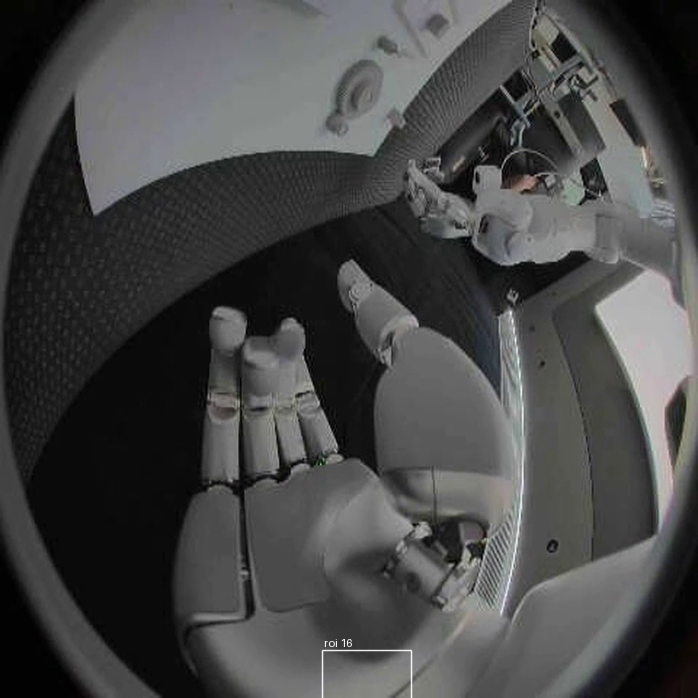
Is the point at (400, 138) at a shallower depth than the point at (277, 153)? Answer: No.
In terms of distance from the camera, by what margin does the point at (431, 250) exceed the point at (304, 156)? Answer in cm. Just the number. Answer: 158.6
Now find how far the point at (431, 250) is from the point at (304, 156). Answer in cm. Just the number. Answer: 193.4
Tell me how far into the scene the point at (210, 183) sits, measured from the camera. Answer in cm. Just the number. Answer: 12.7
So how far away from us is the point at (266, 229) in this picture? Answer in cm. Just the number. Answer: 26.0
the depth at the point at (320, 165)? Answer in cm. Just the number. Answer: 23.0
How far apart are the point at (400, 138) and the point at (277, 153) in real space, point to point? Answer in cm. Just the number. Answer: 30.3
